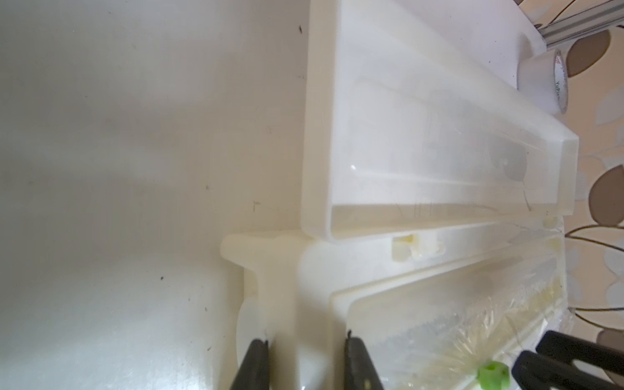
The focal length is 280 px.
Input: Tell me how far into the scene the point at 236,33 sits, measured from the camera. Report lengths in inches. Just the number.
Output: 5.9
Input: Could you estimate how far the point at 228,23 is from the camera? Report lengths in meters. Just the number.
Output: 0.149
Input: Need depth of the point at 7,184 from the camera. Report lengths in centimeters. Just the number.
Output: 9.7
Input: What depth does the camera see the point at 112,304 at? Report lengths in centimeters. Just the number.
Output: 11.5
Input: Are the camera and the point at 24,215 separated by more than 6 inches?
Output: no
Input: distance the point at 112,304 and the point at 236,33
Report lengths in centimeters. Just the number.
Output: 13.6
